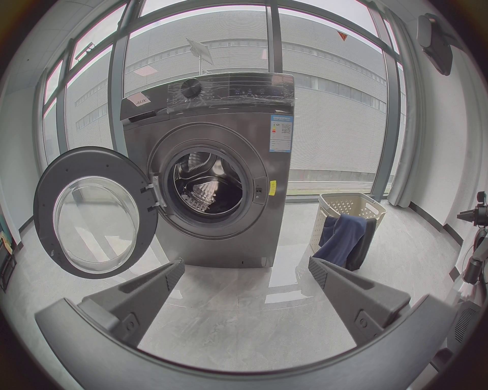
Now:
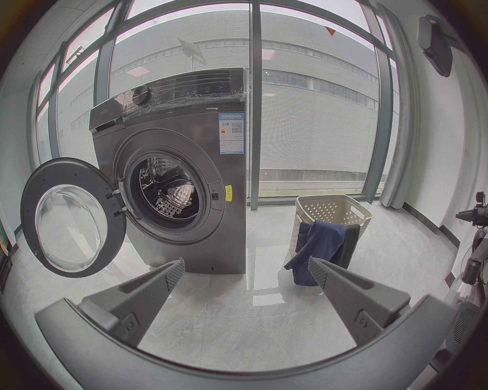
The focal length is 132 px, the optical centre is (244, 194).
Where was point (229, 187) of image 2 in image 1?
[274, 182]
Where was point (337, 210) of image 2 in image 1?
[353, 206]
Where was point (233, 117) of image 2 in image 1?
[283, 119]
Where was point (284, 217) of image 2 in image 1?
[301, 214]
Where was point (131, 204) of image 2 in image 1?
[165, 198]
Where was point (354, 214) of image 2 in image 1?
[369, 210]
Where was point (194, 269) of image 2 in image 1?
[221, 264]
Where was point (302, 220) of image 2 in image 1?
[327, 215]
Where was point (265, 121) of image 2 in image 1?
hidden
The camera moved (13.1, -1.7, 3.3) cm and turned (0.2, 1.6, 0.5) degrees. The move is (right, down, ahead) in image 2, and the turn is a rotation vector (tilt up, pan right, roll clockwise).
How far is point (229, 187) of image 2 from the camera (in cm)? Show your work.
Same point in image 1: (274, 182)
Lens distortion: small
With the camera's turn undone = (274, 182) rotated by (-0.2, -1.6, -0.5) degrees = (270, 182)
Disparity in x = 270 - 229 = 41 px
Pixels from centre = 270 - 244 = 26 px
Depth = (focal length * move right - pixels from centre * move ahead) / disparity = (132 * 13.1 - 26 * 3.3) / 41 = (1729.2 - 85.8) / 41 = 1643.4 / 41 = 40.1 cm
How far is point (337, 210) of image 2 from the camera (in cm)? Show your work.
Same point in image 1: (353, 206)
Lens distortion: too large to triangulate
Estimated depth ≈ 71.6 cm
